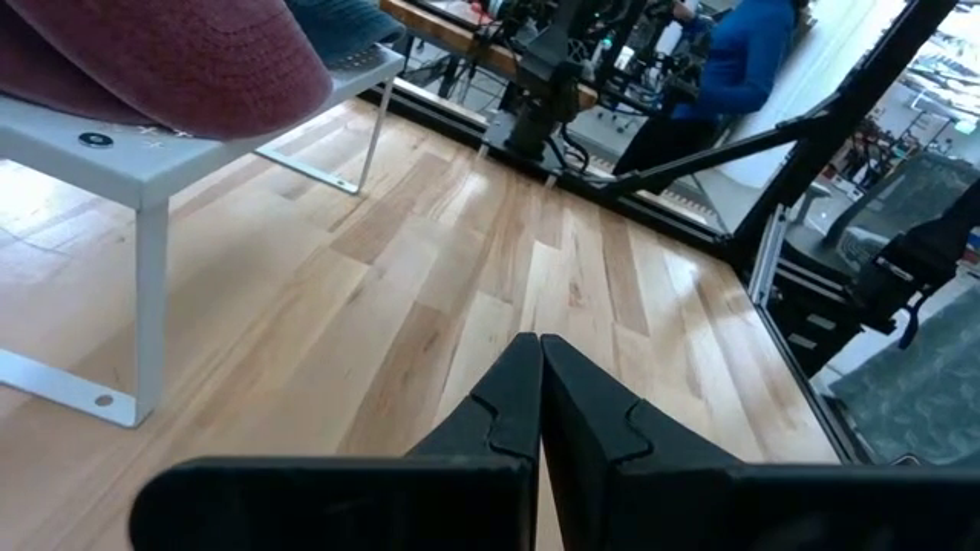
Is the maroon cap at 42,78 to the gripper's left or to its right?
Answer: left
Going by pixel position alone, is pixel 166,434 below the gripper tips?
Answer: yes
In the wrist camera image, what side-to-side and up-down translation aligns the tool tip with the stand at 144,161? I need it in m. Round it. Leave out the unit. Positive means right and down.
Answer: [-0.13, -0.04]
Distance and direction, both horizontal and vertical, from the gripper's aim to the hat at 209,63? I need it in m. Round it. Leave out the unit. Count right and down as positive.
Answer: [-0.12, -0.07]
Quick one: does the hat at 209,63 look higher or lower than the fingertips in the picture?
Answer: higher
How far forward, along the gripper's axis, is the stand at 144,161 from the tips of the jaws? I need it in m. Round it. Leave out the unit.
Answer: 0.07
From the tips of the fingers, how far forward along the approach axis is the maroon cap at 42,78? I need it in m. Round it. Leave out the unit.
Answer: 0.08
